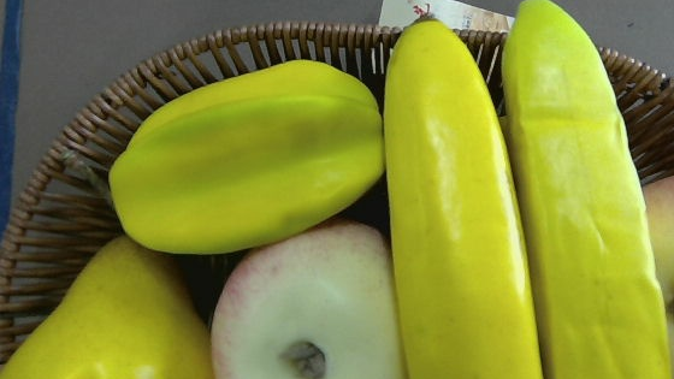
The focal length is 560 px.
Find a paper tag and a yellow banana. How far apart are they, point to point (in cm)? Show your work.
Paper tag: pixel (400, 10), depth: about 25.8 cm
Yellow banana: pixel (599, 308), depth: about 15.0 cm
Difference across the image: about 11.6 cm
Depth difference = 25.8 - 15.0 = 10.8 cm
Distance = sqrt(difference across the image^2 + depth difference^2) = sqrt(11.6^2 + 10.8^2) = 15.8 cm
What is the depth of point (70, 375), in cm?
16.6
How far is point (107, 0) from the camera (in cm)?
26.4
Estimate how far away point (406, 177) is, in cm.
16.2
